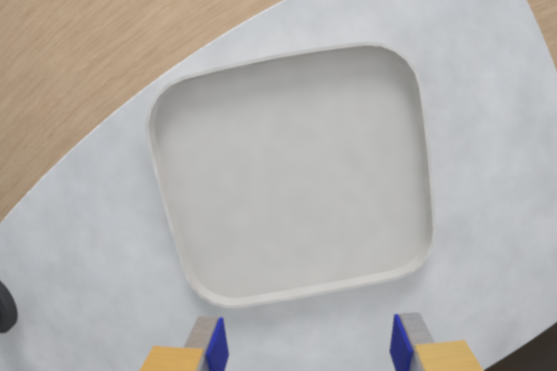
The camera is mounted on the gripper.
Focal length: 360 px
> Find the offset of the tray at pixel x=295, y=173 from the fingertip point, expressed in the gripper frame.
1.0 cm left, then 3.0 cm up, then 21.6 cm forward
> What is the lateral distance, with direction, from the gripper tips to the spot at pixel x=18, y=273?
37.8 cm left
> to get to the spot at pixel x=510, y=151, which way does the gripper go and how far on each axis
22.6 cm right, then 6.0 cm up, then 23.1 cm forward
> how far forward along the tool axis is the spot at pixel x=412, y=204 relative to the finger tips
22.2 cm
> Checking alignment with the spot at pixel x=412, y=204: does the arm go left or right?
right
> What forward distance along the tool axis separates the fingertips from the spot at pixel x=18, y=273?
20.1 cm
